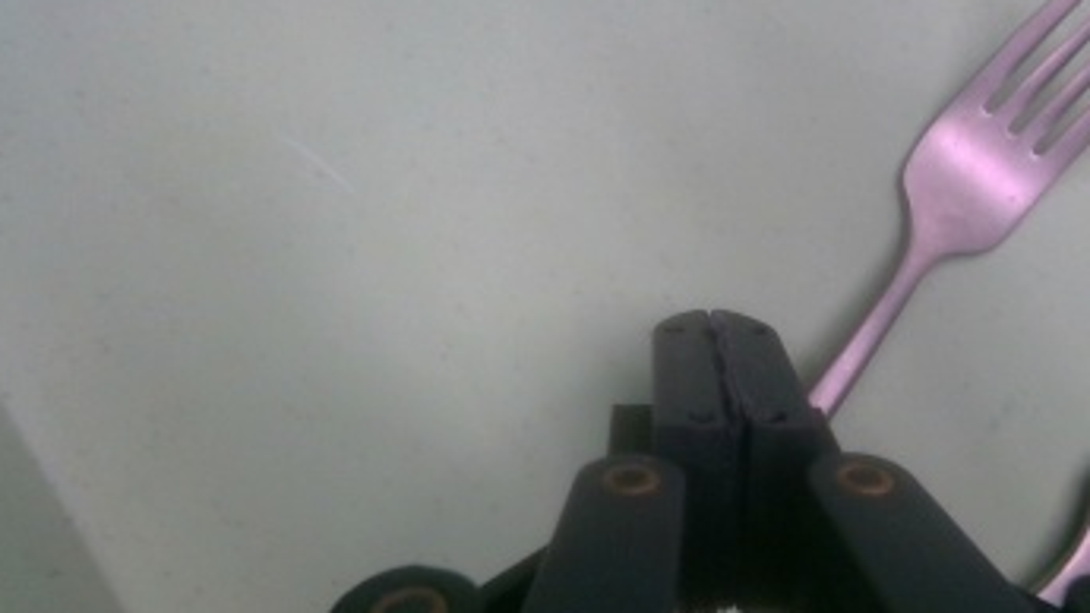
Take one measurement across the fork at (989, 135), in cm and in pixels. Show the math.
True span ≈ 2.4 cm
Endpoints: (954, 102), (1046, 188)
Span in pixels = sqrt((1046 - 954)^2 + (188 - 102)^2) = 126 px
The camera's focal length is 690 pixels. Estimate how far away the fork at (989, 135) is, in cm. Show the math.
Depth = focal length * true span / span in pixels = 690 * 2.4 / 126 = 13.1 cm
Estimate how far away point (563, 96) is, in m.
0.115
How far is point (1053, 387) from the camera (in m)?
0.123
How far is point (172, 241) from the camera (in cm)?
10.5
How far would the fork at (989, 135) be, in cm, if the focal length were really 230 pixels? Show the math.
Depth = focal length * true span / span in pixels = 230 * 2.4 / 126 = 4.4 cm
